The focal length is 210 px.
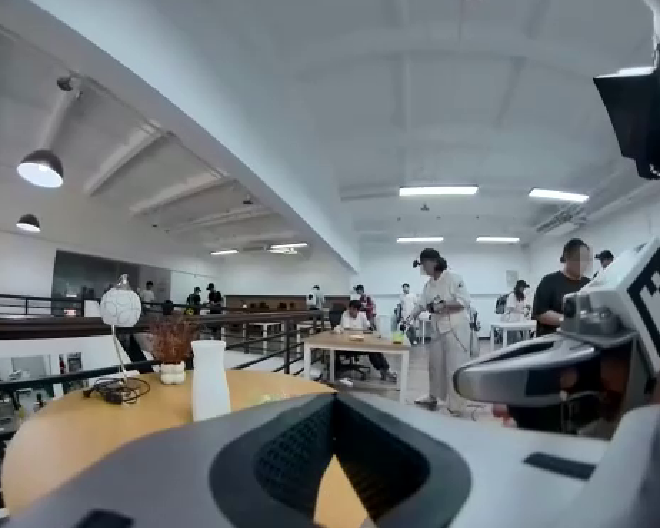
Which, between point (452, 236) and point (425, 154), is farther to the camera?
point (452, 236)

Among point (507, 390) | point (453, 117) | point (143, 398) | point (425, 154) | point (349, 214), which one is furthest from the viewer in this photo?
point (349, 214)

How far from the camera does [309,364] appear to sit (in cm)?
178.7

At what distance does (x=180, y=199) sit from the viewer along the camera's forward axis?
4.218 m

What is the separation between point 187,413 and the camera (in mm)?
439

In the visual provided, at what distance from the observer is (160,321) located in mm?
678

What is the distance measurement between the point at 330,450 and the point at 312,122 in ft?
11.039

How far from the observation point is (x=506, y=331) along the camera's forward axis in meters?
2.752

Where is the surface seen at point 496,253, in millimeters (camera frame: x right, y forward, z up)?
(4921, 5494, 438)

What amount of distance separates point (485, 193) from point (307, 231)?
3.854m

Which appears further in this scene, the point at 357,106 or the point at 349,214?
the point at 349,214

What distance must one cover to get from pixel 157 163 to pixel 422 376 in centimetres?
563.9

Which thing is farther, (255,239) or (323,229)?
(255,239)

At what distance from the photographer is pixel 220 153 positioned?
136.3 centimetres

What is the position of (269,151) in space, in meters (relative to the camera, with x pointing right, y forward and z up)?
(-0.543, 1.839, 1.025)

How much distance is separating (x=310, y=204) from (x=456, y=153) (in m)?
2.528

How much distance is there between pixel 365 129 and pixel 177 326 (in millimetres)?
3223

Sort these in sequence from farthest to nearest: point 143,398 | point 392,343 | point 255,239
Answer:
point 255,239 → point 392,343 → point 143,398

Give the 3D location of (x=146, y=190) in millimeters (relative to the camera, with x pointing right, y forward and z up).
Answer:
(-3860, 3724, 1671)

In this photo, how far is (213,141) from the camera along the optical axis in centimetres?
124.2

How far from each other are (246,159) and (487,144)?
348.4 centimetres

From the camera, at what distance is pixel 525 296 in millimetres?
3312

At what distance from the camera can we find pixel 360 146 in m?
3.155
